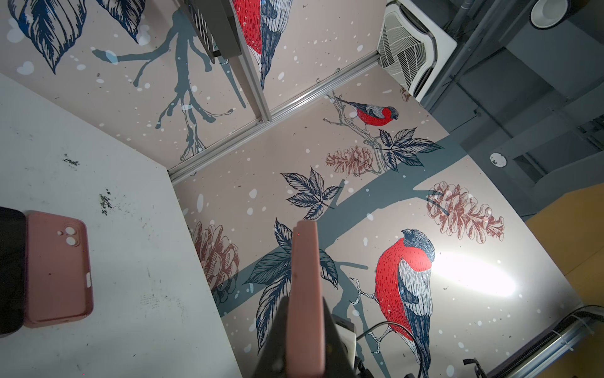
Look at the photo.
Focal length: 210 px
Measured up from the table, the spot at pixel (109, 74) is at 11.3 centimeters.
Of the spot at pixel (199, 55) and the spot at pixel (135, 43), the spot at pixel (199, 55) is higher.
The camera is 33.0 centimeters above the table.
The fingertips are 31.2 centimeters off the table.
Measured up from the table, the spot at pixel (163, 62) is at 22.3 centimeters.
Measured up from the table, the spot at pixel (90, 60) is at 10.9 centimeters.
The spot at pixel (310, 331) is 31.7 centimeters above the table.
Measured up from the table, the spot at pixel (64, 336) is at 0.0 centimeters.
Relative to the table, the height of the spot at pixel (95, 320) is 0.0 centimeters.
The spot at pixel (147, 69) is 18.2 centimeters above the table.
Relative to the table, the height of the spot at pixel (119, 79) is 11.9 centimeters.
